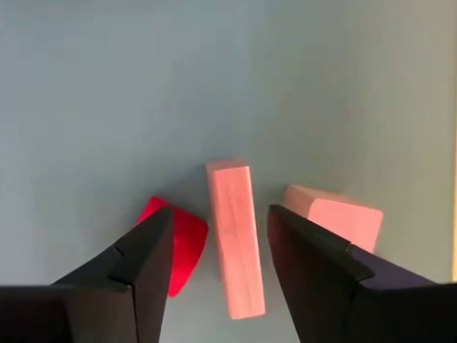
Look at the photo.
fingertip-to-tan bar at pixel 236,239 displacement (cm; positive means left and down and forward): (-0.3, +0.8, +0.2)
